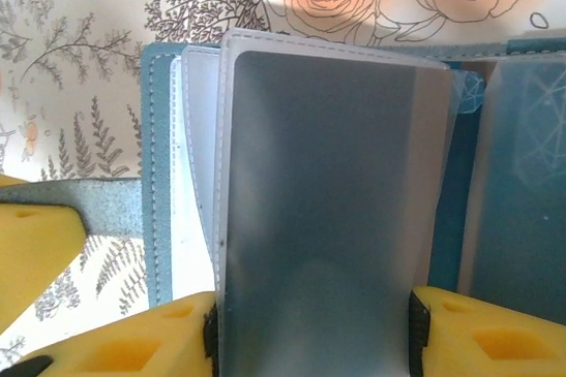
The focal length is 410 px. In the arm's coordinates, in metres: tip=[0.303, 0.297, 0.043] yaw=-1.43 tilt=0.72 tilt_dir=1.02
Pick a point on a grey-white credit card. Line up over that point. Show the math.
Grey-white credit card: pixel (321, 217)
Where the gripper would land: (317, 307)
Offset right in the image ≈ 0.007 m
Offset up in the image ≈ 0.023 m
Image right, in the arm's axes = (cos(yaw), sin(yaw)) = (cos(-1.43), sin(-1.43)) = (0.140, -0.990)
Image up, in the arm's axes = (-sin(yaw), cos(yaw)) = (0.990, 0.140)
Move = offset right × image right + offset up × image up = 0.007 × (0.140, -0.990) + 0.023 × (0.990, 0.140) = (0.024, -0.004) m
Goal = tip + move = (0.303, 0.297) + (0.024, -0.004) = (0.327, 0.293) m
Distance to move = √(0.024² + (-0.004)²) = 0.024 m
Lined up before moving (within 0.02 m)? 0.024 ≥ 0.02, so no
